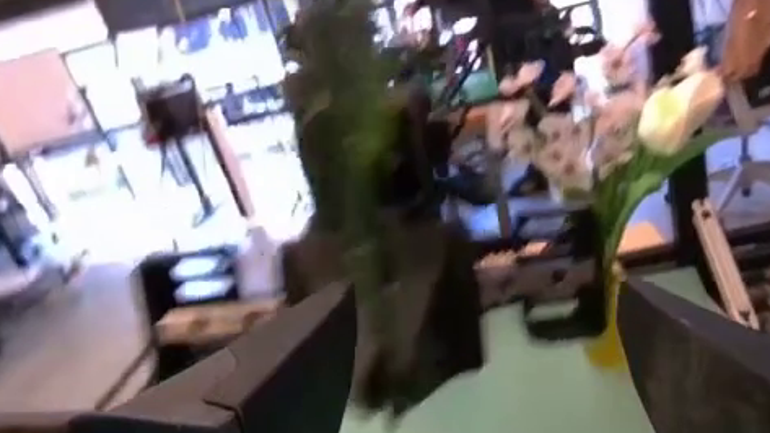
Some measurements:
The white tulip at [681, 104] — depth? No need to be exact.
About 33 cm.

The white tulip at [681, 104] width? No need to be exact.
Close to 4 cm.

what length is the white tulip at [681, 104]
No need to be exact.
around 7 cm

